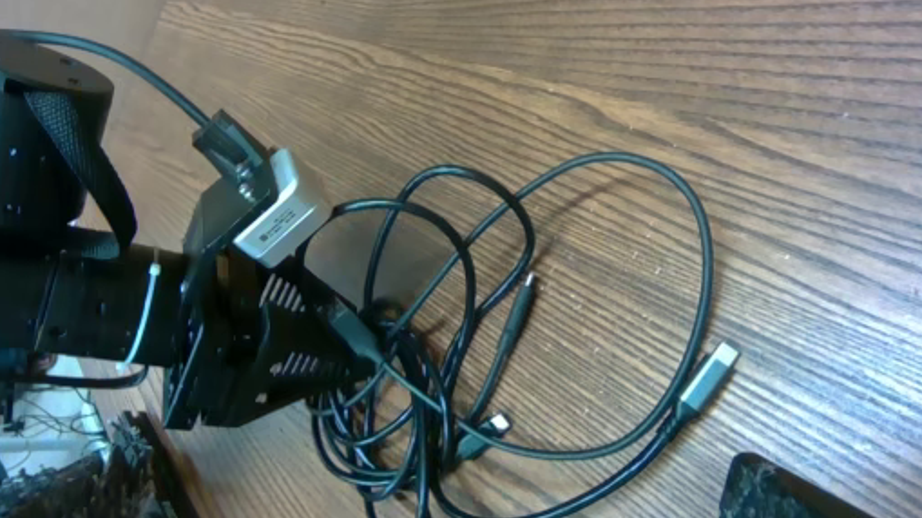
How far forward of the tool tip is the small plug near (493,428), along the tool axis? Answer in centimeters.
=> about 15.2 cm
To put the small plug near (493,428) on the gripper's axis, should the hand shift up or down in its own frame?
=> down
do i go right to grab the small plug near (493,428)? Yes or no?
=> yes
